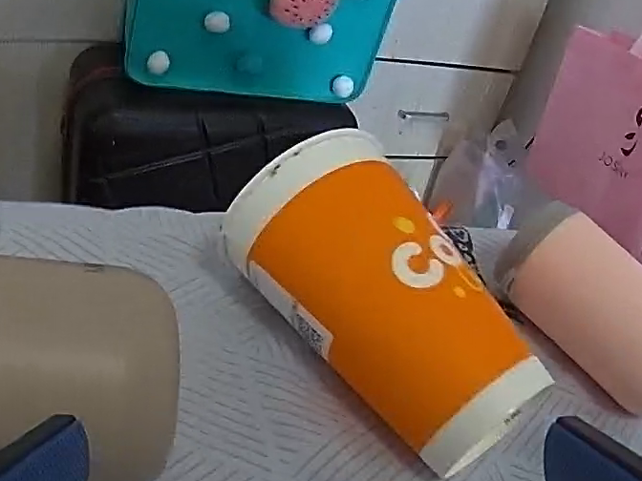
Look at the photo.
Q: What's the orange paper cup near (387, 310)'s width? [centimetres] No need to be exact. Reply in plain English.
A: The physical width of the orange paper cup near (387, 310) comes out to 7 cm.
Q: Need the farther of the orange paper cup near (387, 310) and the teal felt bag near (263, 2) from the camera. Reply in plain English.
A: Seen from the camera, of the orange paper cup near (387, 310) and the teal felt bag near (263, 2) the further one is the teal felt bag.
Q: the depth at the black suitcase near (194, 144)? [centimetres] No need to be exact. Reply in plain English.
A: In this image, the depth of the black suitcase near (194, 144) is roughly 79 cm.
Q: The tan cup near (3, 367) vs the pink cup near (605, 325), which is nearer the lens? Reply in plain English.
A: Comparing the tan cup near (3, 367) with the pink cup near (605, 325), the nearer to the camera is the tan cup.
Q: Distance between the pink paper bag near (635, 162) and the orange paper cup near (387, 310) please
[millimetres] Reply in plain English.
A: The distance separating the pink paper bag near (635, 162) and the orange paper cup near (387, 310) is roughly 757 mm.
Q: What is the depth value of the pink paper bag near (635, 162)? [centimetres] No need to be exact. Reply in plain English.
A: The pink paper bag near (635, 162) is at a depth of 88 cm.
